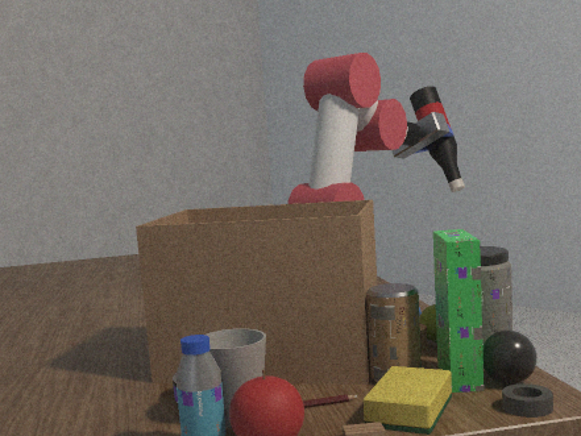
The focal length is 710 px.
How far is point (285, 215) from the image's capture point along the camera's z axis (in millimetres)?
1106

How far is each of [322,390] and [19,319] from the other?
780mm

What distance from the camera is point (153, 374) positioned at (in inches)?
38.18

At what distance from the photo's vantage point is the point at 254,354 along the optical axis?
2.597 ft

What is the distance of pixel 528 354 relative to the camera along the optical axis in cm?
85.4

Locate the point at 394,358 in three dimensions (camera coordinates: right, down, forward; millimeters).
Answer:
(131, 177, 889)

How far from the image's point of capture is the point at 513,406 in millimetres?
785

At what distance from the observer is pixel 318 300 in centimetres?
91.1

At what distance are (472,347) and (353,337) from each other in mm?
148

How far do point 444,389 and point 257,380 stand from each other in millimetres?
225

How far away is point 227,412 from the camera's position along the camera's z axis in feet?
2.61

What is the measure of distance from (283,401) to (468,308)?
26.9 centimetres

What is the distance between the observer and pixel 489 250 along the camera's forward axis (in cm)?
97.7

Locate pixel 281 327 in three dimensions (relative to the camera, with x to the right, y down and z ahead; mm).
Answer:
(-12, 143, 925)

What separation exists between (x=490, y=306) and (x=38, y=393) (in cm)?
62.7

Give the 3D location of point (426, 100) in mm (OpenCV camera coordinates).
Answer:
(290, -250, 1540)

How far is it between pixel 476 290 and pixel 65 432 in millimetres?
514

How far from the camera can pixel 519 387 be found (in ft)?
2.68
